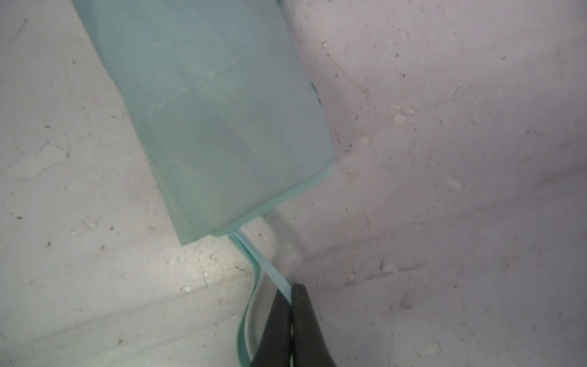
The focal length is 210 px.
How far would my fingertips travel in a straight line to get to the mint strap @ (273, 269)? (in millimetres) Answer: roughly 15 mm
